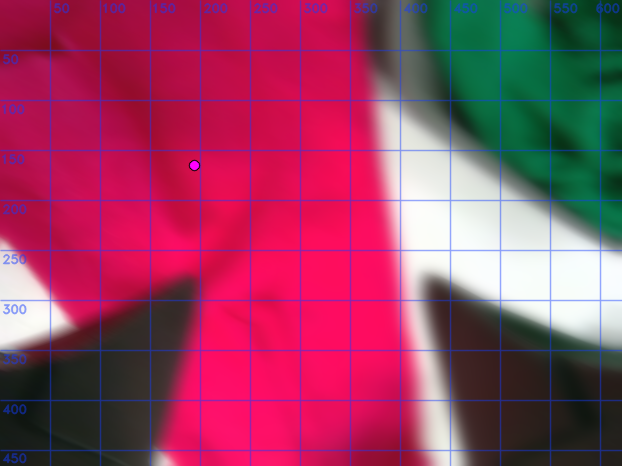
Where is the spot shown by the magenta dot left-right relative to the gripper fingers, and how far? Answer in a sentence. That's 6.7 centimetres left.
